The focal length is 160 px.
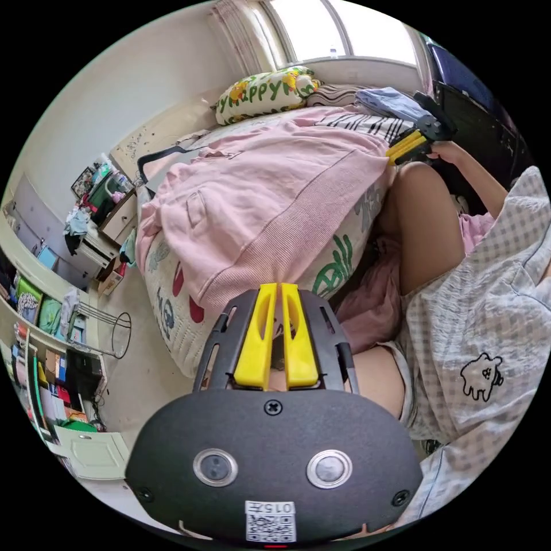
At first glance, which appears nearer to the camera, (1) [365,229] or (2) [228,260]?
(2) [228,260]

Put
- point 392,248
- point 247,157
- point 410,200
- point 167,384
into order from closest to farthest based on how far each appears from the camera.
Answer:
point 410,200 < point 247,157 < point 392,248 < point 167,384

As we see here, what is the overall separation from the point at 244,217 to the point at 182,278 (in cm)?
13.2

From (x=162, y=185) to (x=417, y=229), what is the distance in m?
0.850

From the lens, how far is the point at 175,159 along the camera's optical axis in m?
1.038

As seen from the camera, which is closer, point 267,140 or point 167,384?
point 267,140

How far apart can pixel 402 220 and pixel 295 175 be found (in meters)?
0.322

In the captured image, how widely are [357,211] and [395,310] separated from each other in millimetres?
287

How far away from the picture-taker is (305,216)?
0.213 m

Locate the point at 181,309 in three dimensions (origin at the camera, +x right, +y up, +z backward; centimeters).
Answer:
(-13.5, -4.1, -20.3)

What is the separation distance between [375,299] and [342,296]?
0.118 m

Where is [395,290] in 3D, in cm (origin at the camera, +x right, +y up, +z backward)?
(34.2, -2.8, -39.3)

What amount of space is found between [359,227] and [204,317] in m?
0.323

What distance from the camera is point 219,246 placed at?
211 millimetres

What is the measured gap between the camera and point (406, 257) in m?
0.366

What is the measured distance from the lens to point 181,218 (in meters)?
0.270

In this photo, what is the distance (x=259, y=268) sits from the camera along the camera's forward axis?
19.3 cm

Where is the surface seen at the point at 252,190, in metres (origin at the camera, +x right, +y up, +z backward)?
(-0.043, 0.157, -0.254)

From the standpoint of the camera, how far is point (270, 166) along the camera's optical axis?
0.292m

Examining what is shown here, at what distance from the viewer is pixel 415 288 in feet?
1.133

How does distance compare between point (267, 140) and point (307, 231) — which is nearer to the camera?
point (307, 231)

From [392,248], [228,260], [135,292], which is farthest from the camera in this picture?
[135,292]

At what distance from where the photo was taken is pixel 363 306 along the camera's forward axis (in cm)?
42.9
